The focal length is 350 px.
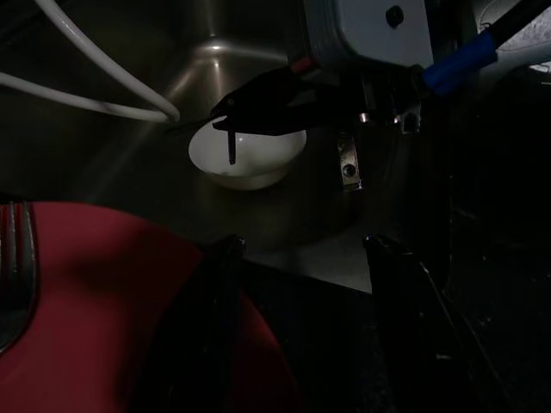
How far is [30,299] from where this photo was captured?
0.410ft

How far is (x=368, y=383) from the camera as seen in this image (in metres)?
0.11

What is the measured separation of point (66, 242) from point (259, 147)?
275 mm

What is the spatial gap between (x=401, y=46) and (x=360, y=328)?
0.315ft

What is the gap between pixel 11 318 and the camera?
0.399 ft

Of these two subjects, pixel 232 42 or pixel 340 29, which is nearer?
pixel 340 29

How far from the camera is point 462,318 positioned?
69mm

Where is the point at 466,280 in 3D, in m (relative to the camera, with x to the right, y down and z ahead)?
(0.069, 0.028, 0.128)

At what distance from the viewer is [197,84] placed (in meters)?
0.51

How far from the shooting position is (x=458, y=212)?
0.482 feet

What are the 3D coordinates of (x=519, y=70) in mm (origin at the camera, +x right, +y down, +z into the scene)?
(144, -80, 209)

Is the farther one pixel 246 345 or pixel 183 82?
pixel 183 82

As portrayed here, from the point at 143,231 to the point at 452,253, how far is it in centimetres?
12.2

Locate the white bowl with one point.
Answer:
(247, 154)

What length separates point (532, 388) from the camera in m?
0.11

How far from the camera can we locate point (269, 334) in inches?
4.72

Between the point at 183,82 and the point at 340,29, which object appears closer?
the point at 340,29

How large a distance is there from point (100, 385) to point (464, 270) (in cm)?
13.2
